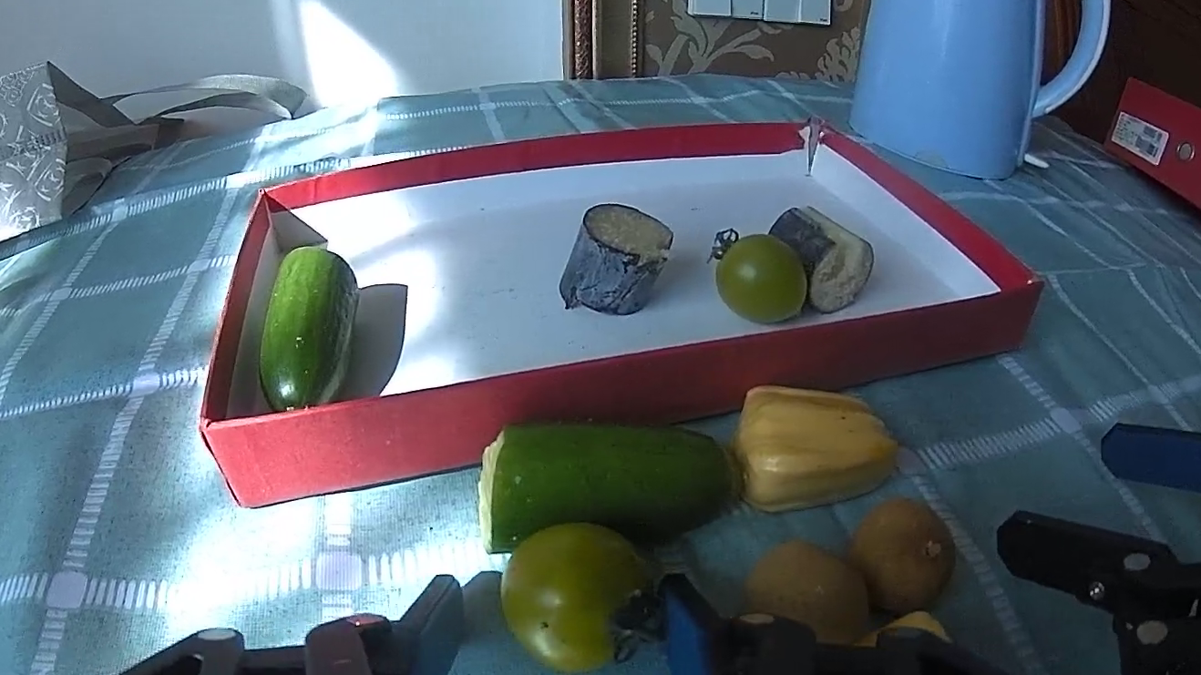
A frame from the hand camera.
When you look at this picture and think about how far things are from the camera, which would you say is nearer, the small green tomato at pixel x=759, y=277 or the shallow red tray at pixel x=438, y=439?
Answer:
the shallow red tray
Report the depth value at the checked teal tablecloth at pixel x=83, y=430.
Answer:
21.6 centimeters
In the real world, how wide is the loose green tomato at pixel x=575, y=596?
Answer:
2.7 centimeters
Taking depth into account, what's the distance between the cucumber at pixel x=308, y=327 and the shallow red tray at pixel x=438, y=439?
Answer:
6.4 centimeters
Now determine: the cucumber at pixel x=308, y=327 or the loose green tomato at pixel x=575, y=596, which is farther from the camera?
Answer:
the cucumber
